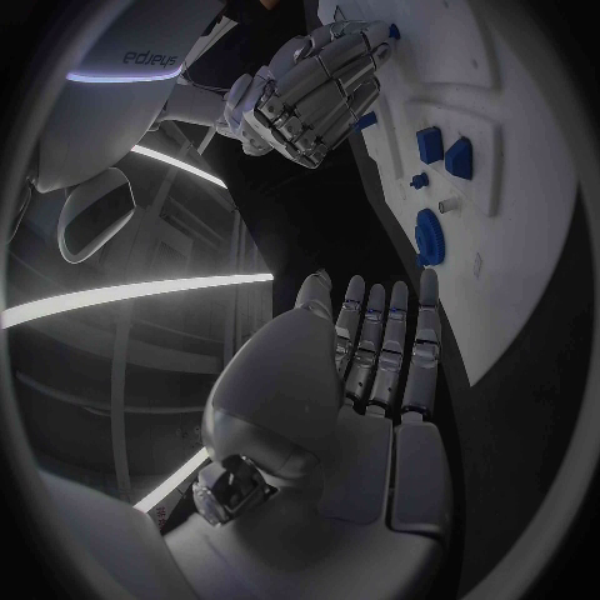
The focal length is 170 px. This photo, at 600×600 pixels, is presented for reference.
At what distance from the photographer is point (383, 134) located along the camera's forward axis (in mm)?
171

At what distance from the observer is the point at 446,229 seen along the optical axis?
0.420 feet

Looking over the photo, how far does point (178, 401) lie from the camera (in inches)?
82.13

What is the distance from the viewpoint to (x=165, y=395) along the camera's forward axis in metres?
1.942

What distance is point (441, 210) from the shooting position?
4.18 inches

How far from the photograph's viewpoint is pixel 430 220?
0.471ft

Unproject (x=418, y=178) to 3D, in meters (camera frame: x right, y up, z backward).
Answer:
(0.124, 0.106, -0.136)

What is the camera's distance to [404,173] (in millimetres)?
185

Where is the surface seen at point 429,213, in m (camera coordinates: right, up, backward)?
(0.144, 0.080, -0.147)

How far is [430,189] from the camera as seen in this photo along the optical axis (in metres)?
0.133

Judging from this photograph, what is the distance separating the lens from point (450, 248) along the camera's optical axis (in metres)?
0.130

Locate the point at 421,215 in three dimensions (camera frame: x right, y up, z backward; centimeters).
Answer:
(14.1, 8.2, -15.8)
